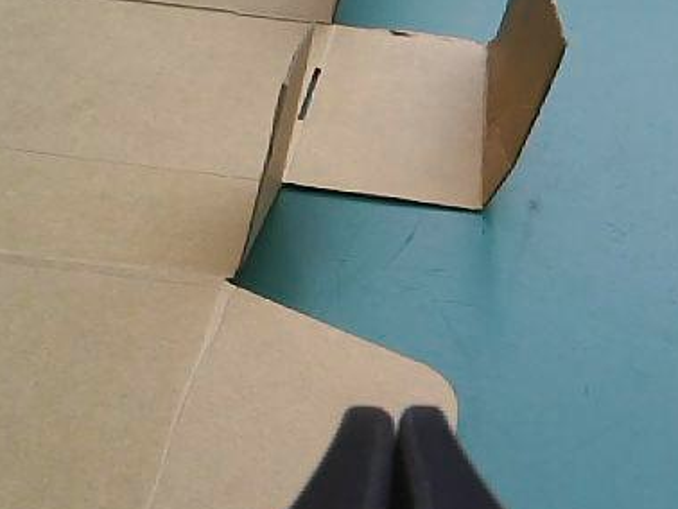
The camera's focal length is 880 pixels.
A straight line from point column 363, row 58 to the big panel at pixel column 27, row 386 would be 30.1 centimeters long.
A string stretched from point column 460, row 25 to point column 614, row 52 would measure 10.4 centimeters.
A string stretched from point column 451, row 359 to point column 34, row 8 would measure 37.7 centimeters.
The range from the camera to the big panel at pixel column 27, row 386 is 34.1 centimeters.
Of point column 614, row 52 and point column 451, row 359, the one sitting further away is point column 614, row 52.
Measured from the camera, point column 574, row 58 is 56.8 centimeters away.
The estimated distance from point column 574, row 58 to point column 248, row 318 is 31.4 centimeters.
